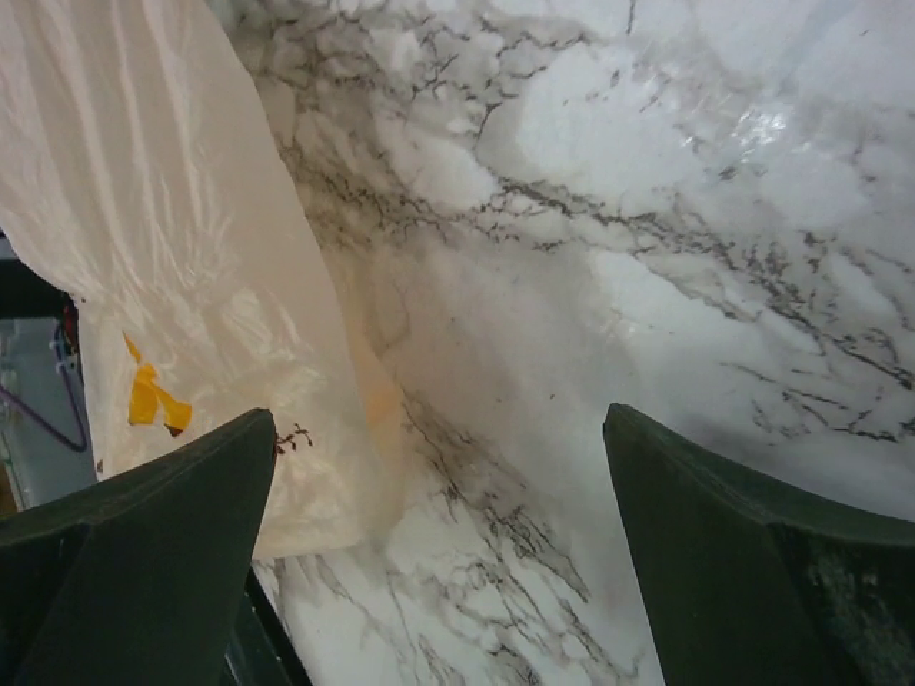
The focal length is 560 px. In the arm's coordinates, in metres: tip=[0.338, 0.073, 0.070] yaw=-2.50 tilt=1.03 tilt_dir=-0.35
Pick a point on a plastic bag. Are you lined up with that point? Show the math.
Plastic bag: pixel (150, 200)
Spot straight below the gripper: (558, 393)
Gap right in the image ≈ -0.078 m
Gap up in the image ≈ 0.063 m
Image right, in the arm's axes = (cos(yaw), sin(yaw)) = (cos(-2.50), sin(-2.50)) = (-0.801, -0.598)
Image up, in the arm's axes = (-sin(yaw), cos(yaw)) = (0.598, -0.801)
Move = gap right × image right + gap up × image up = -0.078 × (-0.801, -0.598) + 0.063 × (0.598, -0.801) = (0.100, -0.004) m
Goal = tip + move = (0.338, 0.073) + (0.100, -0.004) = (0.438, 0.069) m
Length of the move = √(0.100² + (-0.004)²) = 0.100 m
Lined up (within 0.02 m)? 0.100 ≥ 0.02, so no
